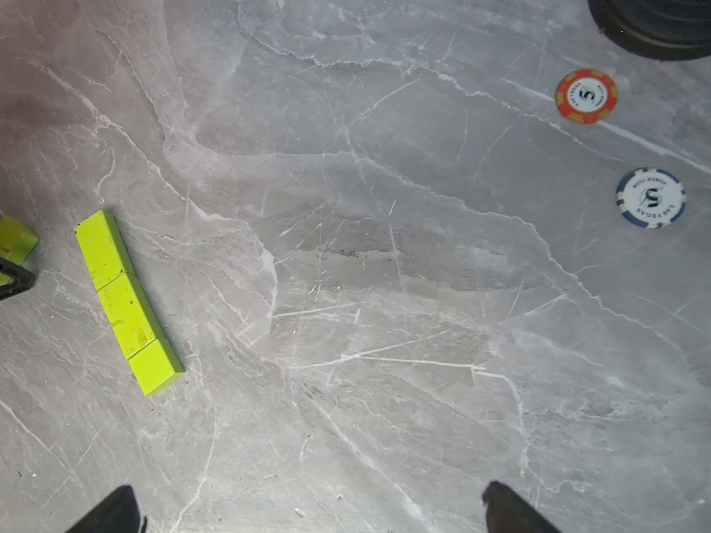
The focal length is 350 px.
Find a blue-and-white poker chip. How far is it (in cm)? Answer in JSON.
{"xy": [650, 196], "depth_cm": 24.2}
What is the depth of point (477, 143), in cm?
27.2
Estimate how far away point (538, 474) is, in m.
0.229
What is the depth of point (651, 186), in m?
0.243
